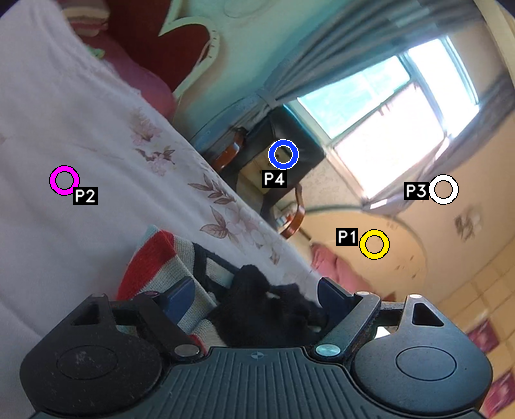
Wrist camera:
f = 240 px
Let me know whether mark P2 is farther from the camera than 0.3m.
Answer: no
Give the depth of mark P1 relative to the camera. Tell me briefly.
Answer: The depth at mark P1 is 1.84m.
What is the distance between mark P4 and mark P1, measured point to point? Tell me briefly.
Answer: distance from mark P4 to mark P1 is roughly 1.08m
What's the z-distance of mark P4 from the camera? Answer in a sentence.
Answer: Relative to the camera, mark P4 sits at a depth of 1.41m.
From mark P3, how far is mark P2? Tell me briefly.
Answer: Mark P3 and mark P2 are 2.26m apart.
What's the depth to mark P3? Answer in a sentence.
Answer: From where the picture was taken, mark P3 is about 1.59m away.
